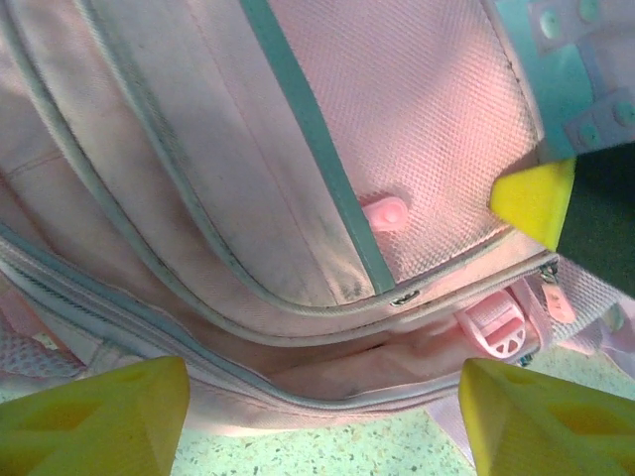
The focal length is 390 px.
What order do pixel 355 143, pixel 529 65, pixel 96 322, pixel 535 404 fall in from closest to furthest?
pixel 535 404 → pixel 96 322 → pixel 355 143 → pixel 529 65

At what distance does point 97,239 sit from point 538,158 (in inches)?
7.16

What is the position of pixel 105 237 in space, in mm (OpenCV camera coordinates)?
(-76, 0, 137)

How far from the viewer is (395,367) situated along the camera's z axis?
18.1 cm

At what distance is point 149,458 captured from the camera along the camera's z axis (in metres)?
0.075

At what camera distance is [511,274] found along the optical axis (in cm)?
19.3

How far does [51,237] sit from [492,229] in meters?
0.178

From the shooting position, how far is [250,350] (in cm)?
16.5

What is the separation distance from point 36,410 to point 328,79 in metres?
0.138

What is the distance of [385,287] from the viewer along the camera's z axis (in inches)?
6.28

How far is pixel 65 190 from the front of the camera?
13.3 centimetres

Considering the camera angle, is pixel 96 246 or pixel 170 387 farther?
pixel 96 246

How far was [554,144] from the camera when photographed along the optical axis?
0.188m

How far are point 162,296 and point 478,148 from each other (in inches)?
5.63

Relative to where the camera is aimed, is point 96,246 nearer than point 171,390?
No

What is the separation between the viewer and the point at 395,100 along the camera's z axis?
0.156 metres

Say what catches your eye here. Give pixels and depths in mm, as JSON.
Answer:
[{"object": "student bag", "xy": [416, 119], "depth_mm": 158}]

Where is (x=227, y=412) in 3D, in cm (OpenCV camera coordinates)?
(-3.5, 6.8, 15.0)
